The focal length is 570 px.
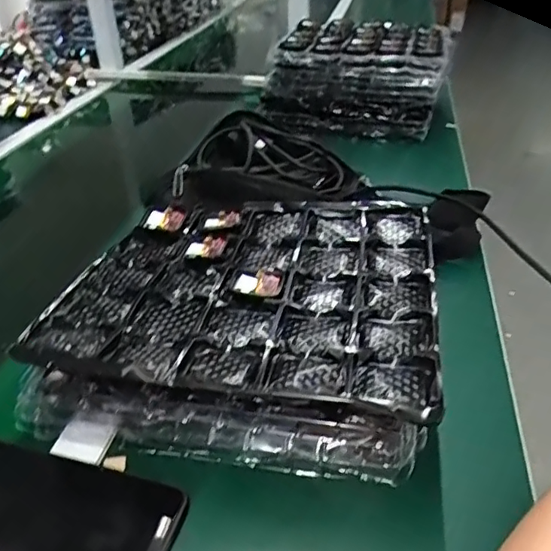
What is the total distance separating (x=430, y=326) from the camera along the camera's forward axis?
0.407 m

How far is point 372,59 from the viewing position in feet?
2.983

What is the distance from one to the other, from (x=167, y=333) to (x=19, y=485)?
5.38 inches

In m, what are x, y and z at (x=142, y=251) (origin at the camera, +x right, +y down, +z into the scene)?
(-0.124, -0.023, 0.530)

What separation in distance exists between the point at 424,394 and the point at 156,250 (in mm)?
282

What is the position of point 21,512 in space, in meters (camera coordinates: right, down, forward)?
(-0.156, 0.145, 0.347)

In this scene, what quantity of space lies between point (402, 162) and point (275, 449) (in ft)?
2.487

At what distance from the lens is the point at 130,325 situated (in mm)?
418

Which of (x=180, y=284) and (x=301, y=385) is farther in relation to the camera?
(x=180, y=284)

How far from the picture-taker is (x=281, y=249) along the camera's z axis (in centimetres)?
51.7

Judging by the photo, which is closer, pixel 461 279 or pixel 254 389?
pixel 254 389

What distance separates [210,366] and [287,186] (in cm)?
27.9

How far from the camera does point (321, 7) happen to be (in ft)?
7.468

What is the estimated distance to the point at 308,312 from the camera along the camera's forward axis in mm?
437

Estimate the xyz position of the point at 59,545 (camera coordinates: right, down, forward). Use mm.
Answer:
(-130, 162, 339)

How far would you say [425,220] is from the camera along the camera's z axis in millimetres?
518

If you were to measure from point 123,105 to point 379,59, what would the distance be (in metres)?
0.757

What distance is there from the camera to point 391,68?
89.5cm

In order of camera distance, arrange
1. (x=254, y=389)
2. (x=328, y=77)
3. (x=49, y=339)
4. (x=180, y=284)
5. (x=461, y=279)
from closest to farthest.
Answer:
(x=254, y=389) → (x=49, y=339) → (x=180, y=284) → (x=461, y=279) → (x=328, y=77)

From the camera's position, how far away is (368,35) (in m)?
1.057

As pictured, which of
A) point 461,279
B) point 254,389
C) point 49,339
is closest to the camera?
point 254,389

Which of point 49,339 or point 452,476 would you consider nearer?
point 49,339

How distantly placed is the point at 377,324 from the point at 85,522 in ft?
0.773
